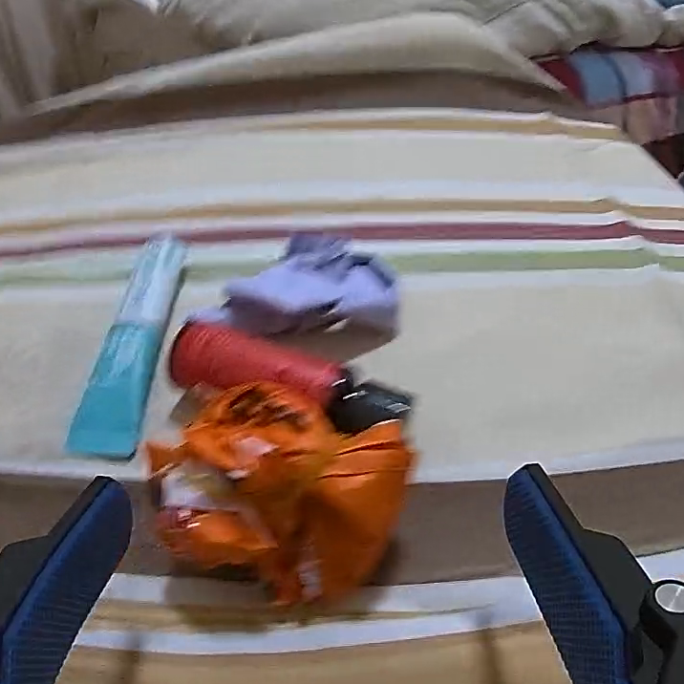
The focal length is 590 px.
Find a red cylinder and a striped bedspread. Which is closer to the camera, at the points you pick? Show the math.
Red cylinder: at (251, 361), depth: about 16.3 cm
Striped bedspread: at (500, 356), depth: about 18.7 cm
Comparison: 16.3 < 18.7
Answer: red cylinder
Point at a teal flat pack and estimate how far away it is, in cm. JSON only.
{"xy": [132, 371], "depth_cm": 18.4}
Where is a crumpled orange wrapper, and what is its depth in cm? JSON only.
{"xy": [289, 509], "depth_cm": 12.3}
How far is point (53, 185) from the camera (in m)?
0.29
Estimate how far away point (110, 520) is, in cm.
10.4
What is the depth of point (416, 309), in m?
0.21
